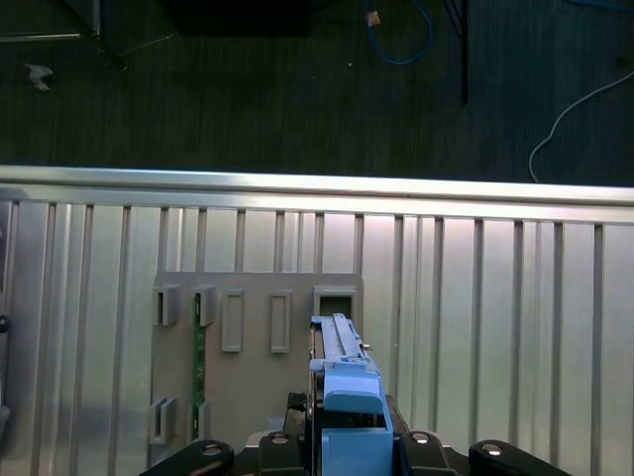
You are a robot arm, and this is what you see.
### What's the distance to the grey holder plate located at (259,298) from the camera position (cm)?
37.8 centimeters

### How far does the grey holder plate located at (259,298) sit from the spot at pixel (46,107) (cm)?
130.8 centimeters

### Let me know whether the spot at pixel (387,442) is farther from the camera than 4 centimeters.
yes

